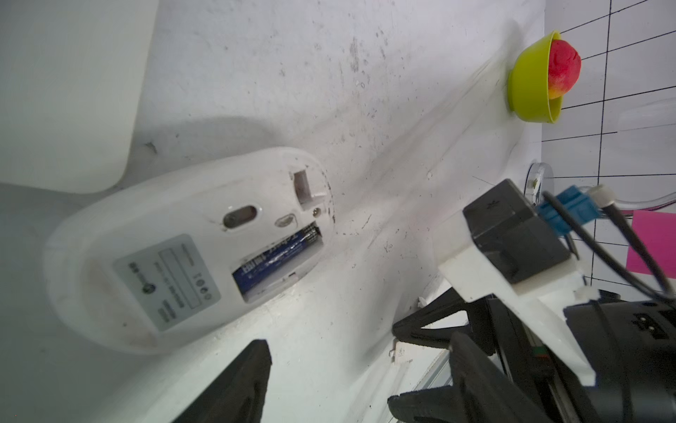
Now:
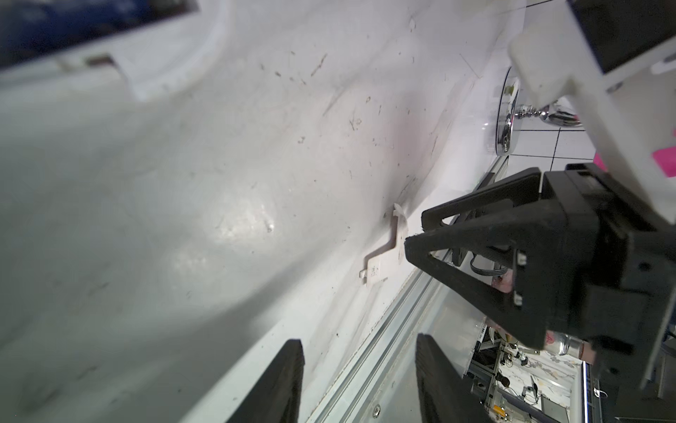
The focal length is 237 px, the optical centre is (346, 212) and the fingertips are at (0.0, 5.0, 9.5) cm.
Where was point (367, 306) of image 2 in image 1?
[395, 384]
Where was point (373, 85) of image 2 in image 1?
[401, 221]
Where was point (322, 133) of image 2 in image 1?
[366, 259]
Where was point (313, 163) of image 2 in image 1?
[360, 278]
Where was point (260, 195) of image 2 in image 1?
[328, 302]
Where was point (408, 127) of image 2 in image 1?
[428, 239]
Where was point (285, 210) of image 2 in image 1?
[341, 310]
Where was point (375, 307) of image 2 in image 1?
[402, 386]
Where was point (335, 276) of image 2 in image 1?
[372, 356]
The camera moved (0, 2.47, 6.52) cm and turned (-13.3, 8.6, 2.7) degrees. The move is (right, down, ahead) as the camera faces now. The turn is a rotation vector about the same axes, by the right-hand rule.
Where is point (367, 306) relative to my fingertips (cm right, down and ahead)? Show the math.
Same point in image 1: (395, 384)
Lens distortion: small
With the camera's turn undone = (395, 384) rotated by (13.3, -8.6, -2.7) degrees = (361, 307)
Disparity in x = 361 - 367 = -6 px, too small to triangulate
Estimated depth ≈ 17.9 cm
Right of the camera ≈ 1.5 cm
Down from the camera ≈ 6.7 cm
Offset = (right, down, depth) - fingertips = (1.5, 6.7, 17.9) - (0.0, 5.0, 9.5) = (1.5, 1.7, 8.4) cm
Is that point where the fingertips would close? no
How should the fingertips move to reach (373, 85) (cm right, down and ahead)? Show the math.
Same point in image 1: (401, 221)
Lens distortion: small, but non-square pixels can throw off triangulation
Estimated depth ≈ 12.8 cm
Right of the camera ≈ 1.4 cm
Down from the camera ≈ -6.4 cm
Offset = (right, down, depth) - fingertips = (1.4, -6.4, 12.8) - (0.0, 5.0, 9.5) = (1.4, -11.4, 3.3) cm
Is that point where the fingertips would close? no
